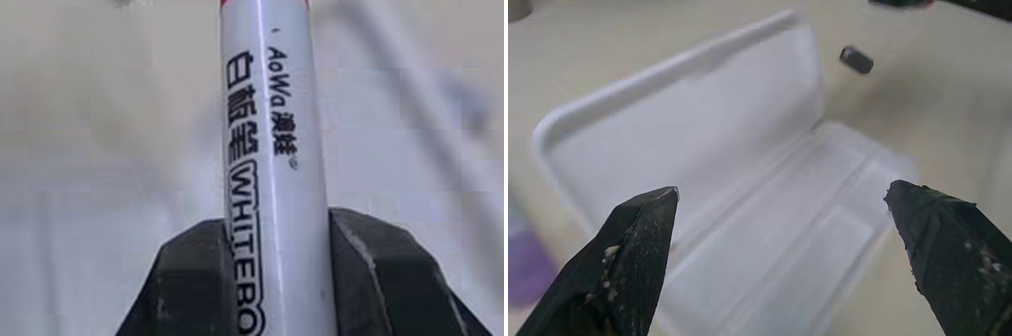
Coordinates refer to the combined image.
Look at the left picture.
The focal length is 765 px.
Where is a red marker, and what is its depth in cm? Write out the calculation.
Location: (263, 134)
Edges: (231, 243), (329, 236)
Size in the image = √((329 - 231)² + (243 - 236)²) = 98 px
Physical size ≈ 1.2 cm
Depth = focal length × physical size / size in the image = 765 × 1.2 / 98 = 9.4 cm
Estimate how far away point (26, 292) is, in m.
0.254
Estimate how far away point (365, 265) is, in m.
0.078
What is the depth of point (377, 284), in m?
0.073
